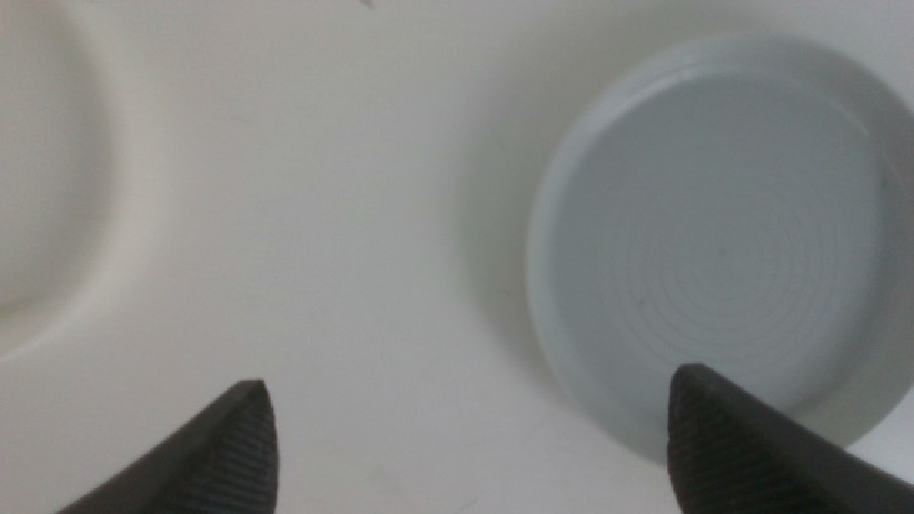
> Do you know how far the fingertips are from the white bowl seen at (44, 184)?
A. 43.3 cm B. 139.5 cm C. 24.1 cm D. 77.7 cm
C. 24.1 cm
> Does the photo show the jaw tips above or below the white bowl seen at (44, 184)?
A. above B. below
B. below
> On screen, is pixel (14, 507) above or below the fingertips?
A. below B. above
A. below
